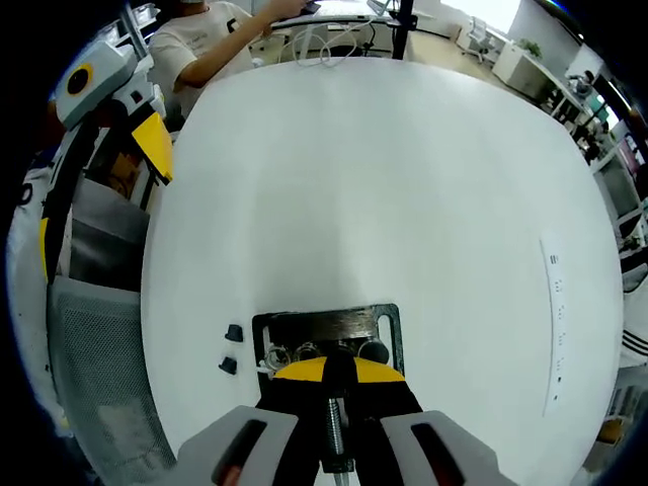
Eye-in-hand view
Q1. For this image, determine the depth of the vials at (277, 356). Tell me briefly.
A1. That's 5.5 inches.

Q2. For this image, determine the depth of the vise at (319, 324). Tell me briefly.
A2. That's 5.9 inches.

Q3. For this image, determine the depth of the dark round plug at (373, 352). Tell me briefly.
A3. That's 5.0 inches.

Q4. For this image, determine the depth of the spot at (474, 323). Tell me briefly.
A4. That's 7.5 inches.

Q5. For this image, determine the depth of the spot at (179, 383). Tell me briefly.
A5. That's 6.9 inches.

